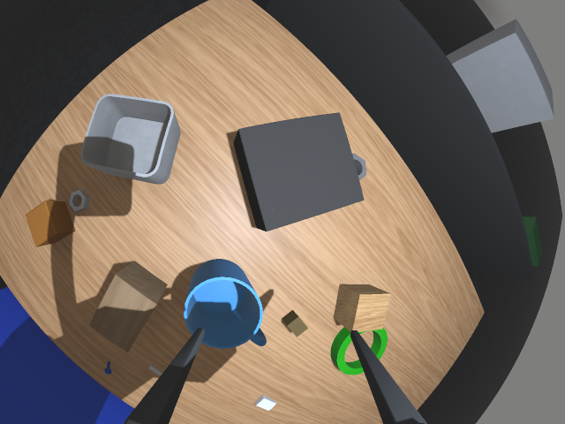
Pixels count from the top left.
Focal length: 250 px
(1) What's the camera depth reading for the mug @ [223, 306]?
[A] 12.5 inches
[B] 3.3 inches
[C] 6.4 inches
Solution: A
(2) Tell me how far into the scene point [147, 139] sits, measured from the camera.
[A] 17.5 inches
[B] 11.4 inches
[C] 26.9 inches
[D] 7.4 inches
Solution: B
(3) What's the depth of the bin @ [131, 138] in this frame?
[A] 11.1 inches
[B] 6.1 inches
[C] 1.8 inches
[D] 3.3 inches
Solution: A
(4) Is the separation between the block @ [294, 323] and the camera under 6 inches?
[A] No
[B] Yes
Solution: A
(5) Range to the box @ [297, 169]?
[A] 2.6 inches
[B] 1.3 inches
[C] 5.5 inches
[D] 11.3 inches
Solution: D
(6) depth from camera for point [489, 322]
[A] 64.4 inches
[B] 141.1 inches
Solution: A
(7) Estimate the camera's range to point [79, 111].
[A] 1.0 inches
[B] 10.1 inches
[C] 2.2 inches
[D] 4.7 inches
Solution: B
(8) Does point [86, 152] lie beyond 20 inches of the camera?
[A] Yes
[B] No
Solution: B
